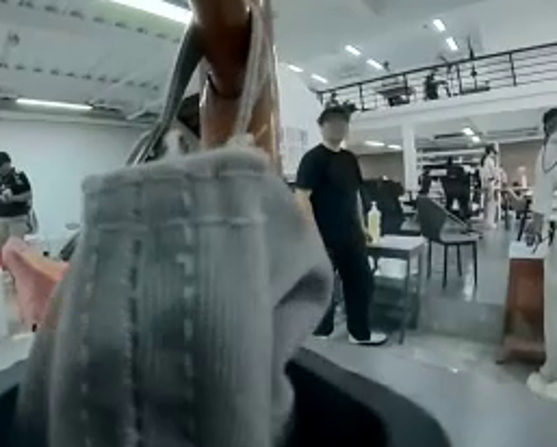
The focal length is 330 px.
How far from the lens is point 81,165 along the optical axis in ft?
15.210

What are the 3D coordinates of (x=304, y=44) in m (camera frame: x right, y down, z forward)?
(0.367, -1.944, 3.350)

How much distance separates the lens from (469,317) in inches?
103.31

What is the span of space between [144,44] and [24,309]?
9.324ft

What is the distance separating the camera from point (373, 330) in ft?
8.811

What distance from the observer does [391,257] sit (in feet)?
8.478

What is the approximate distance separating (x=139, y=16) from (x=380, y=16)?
7.539ft

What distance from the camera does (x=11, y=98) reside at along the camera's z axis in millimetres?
3523

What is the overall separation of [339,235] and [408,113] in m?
5.092

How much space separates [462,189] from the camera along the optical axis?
4583 millimetres

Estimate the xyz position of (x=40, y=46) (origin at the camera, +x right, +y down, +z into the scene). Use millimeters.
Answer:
(-2614, -1981, 2668)

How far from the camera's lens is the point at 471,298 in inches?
104.58

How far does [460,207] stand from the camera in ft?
15.470

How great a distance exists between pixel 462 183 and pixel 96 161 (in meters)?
5.637

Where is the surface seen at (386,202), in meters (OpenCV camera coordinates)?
(0.964, -0.168, 2.973)

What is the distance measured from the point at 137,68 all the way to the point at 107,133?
1539 mm

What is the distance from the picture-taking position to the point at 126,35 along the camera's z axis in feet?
8.911
